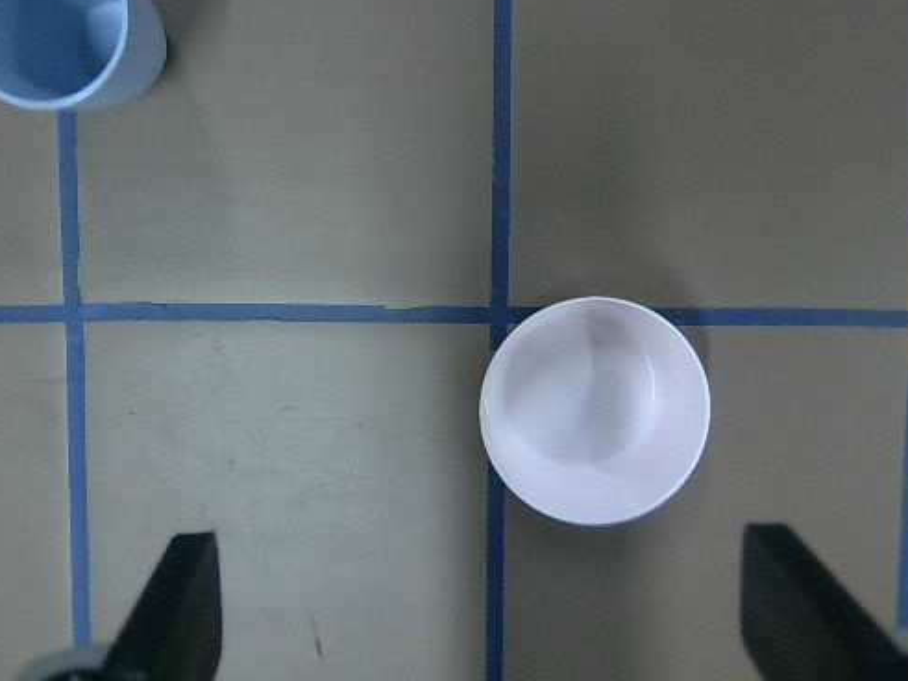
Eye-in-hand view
I need to move sideways to line up with the cup seen at (56, 32), and the move is 204 mm to the left.
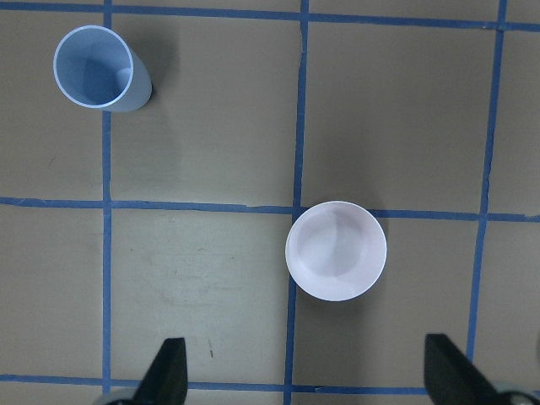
I need to move sideways to line up with the cup seen at (99, 73), and the move is 220 mm to the left.
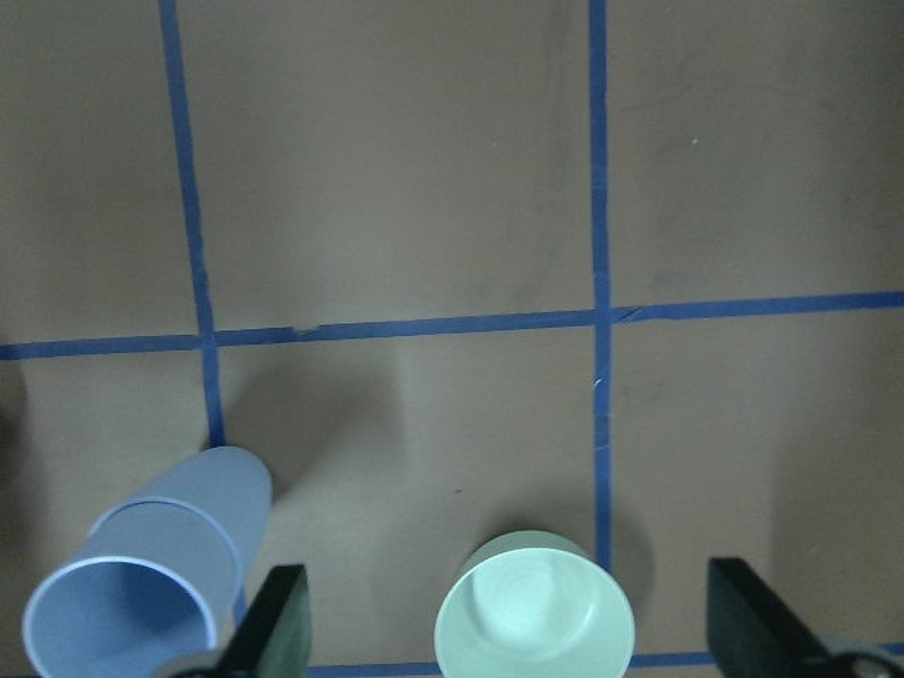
I need to move sideways to line up with the cup seen at (531, 610), and the move is 38 mm to the right.
